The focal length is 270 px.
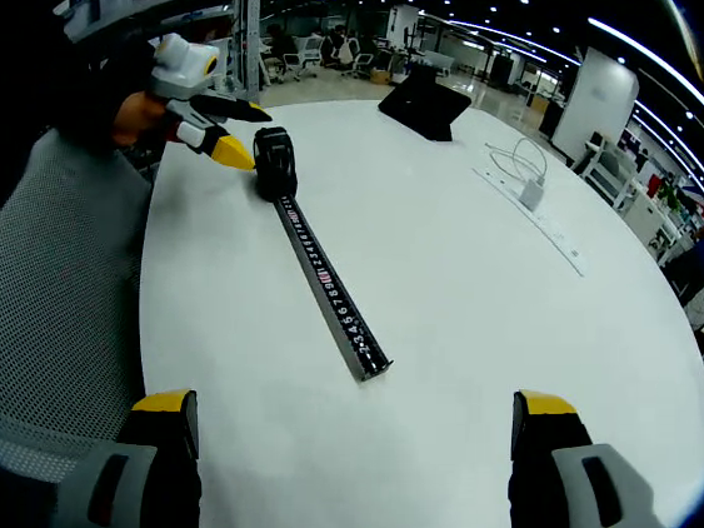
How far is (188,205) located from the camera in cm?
32.2

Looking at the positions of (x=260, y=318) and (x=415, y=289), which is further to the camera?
(x=415, y=289)

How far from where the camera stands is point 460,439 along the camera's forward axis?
17.3 cm

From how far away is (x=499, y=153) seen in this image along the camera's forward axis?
22.97 inches

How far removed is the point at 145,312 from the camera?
0.693 ft

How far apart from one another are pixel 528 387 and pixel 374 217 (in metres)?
0.270

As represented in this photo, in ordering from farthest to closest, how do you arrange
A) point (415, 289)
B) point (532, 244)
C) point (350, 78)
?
point (350, 78)
point (532, 244)
point (415, 289)

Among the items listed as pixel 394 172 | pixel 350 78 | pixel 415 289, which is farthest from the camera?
pixel 350 78

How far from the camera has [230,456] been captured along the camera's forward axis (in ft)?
0.482

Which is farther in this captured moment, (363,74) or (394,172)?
(363,74)

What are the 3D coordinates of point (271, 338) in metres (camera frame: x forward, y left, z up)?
(0.217, 0.069, -0.065)

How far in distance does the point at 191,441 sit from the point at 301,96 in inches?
146.54

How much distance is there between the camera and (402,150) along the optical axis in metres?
0.481

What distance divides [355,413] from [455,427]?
8.7cm

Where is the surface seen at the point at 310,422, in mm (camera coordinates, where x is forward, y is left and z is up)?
(176, 31, -121)

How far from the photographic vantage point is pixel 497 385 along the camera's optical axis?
205 millimetres

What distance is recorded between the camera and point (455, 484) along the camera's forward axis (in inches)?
5.75

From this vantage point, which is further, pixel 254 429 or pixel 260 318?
pixel 260 318

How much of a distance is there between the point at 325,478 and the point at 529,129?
5835mm

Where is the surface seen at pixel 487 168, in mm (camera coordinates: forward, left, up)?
(497, -292, 209)

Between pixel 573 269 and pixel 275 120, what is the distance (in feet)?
2.224

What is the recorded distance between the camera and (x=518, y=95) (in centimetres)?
439.5

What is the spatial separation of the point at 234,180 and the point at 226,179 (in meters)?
0.015
